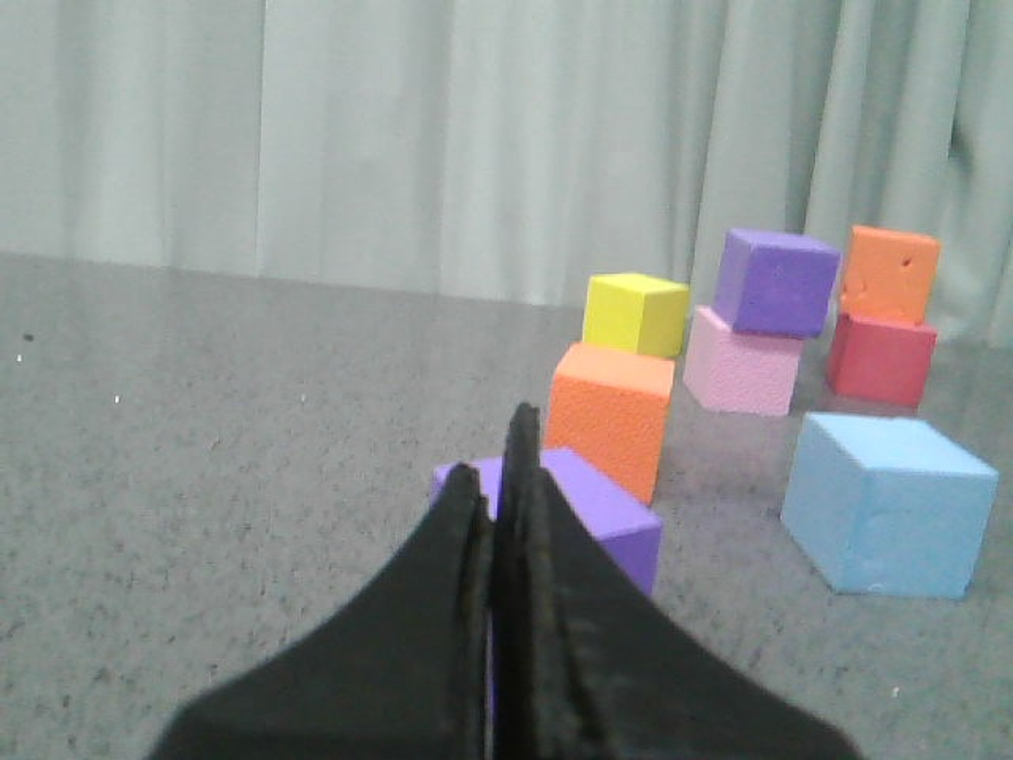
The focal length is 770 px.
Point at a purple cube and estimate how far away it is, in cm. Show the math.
Location: (776, 277)
Edge pixels: (719, 273), (830, 296)
Apparent size = √((830 - 719)² + (296 - 273)²) = 113 px
Physical size ≈ 7.6 cm
Depth = focal length · physical size / apparent size = 770 · 7.6 / 113 = 51.8 cm
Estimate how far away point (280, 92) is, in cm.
73.8
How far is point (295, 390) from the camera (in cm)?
49.9
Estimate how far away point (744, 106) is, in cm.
73.4
